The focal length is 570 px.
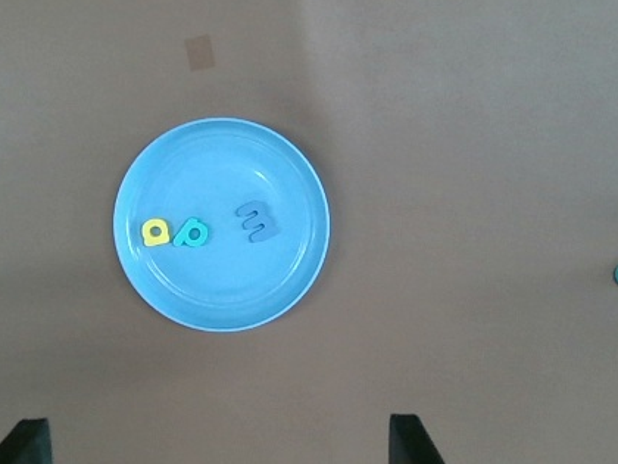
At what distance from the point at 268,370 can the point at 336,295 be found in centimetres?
10.0

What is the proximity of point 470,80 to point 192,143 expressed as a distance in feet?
0.873

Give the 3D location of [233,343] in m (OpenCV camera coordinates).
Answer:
(-0.075, 0.109, 0.560)

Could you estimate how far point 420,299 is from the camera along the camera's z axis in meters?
0.569

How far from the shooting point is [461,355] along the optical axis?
581 mm

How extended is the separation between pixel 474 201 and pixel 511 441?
0.812ft

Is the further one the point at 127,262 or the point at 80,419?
the point at 80,419

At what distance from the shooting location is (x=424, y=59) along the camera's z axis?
21.08 inches

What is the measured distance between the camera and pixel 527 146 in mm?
556

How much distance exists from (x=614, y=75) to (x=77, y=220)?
1.725 feet

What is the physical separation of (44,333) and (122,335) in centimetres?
7.7

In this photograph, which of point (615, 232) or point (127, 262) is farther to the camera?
point (615, 232)

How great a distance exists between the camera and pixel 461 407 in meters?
0.589

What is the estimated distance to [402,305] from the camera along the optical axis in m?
0.569

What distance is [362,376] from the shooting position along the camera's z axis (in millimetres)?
576

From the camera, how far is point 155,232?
0.528m

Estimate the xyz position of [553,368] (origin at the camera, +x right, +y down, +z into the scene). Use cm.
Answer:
(24.1, 13.5, 59.1)

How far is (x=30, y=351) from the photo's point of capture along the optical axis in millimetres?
544

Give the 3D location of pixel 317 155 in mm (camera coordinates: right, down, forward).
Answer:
(6, -73, 540)

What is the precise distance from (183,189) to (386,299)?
0.223 meters

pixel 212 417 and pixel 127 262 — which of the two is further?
pixel 212 417
